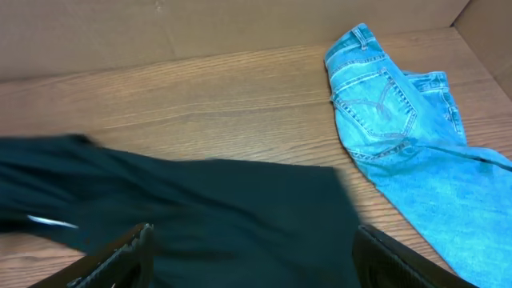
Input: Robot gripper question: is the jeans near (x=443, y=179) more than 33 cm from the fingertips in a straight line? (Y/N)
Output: Y
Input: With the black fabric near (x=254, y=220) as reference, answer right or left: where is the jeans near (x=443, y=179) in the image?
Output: right
